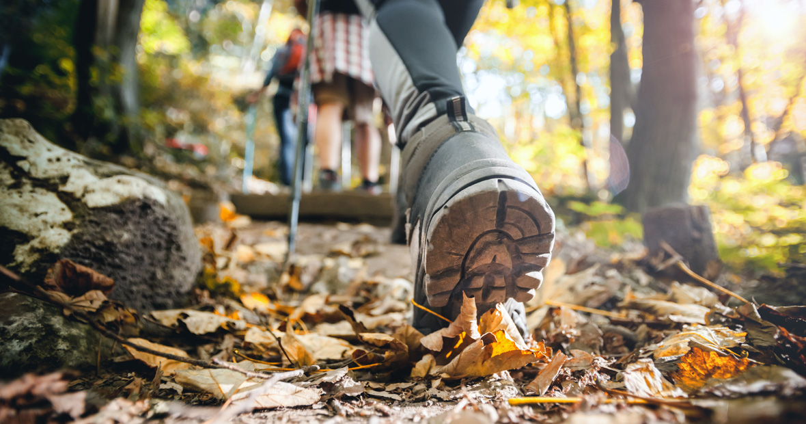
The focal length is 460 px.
Question: How wide is the boot sole from the gripper's point of view? In centimeters, please. Roughly is fine.
Answer: About 10 cm, judging by the image.

Question: Which is the more faraway one, the dry brown leaf located at (488, 357) or the small stick located at (567, 401)?
Answer: Farther: the dry brown leaf

Question: I'm wondering how far the dry brown leaf located at (488, 357) is from the boot sole located at (488, 244). In centimeters, please. Roughly is fine.
Answer: About 8 cm apart.

